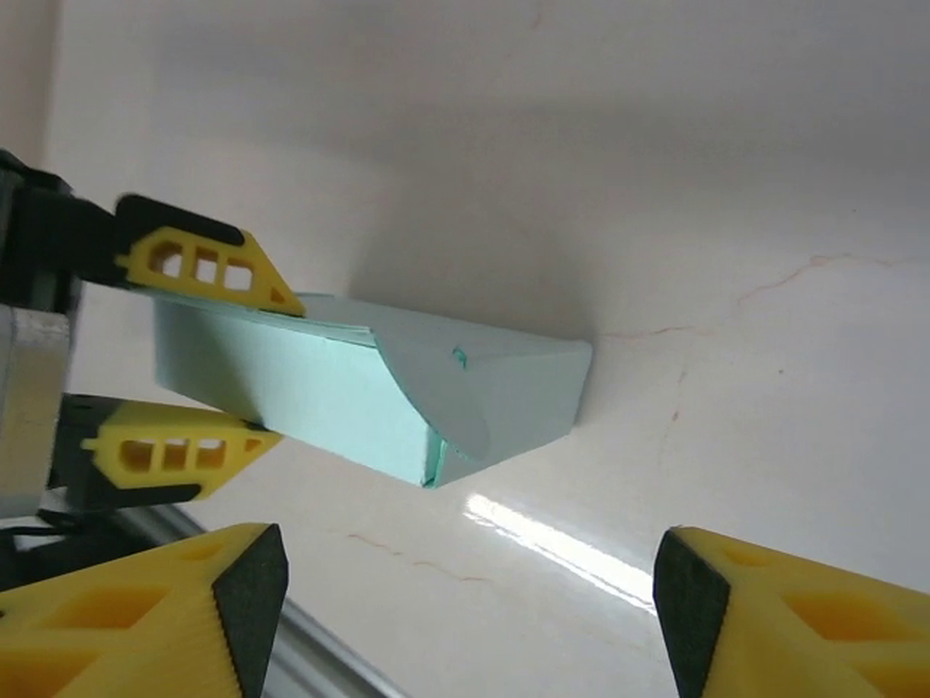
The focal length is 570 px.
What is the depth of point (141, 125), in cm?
47.4
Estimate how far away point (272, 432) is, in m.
0.205
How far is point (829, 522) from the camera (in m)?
0.199
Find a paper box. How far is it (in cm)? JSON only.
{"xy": [334, 393], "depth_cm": 18.2}
